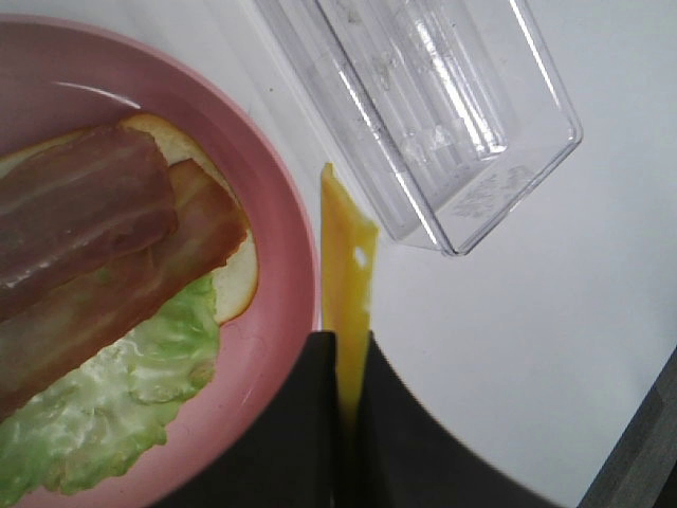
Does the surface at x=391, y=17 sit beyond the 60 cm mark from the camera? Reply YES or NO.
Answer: NO
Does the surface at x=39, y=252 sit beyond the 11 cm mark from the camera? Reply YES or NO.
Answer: YES
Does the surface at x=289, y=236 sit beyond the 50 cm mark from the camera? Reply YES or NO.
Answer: NO
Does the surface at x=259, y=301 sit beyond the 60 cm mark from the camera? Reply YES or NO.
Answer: NO
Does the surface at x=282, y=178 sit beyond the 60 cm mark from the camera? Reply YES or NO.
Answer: NO
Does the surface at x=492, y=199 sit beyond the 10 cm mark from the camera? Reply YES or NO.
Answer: YES
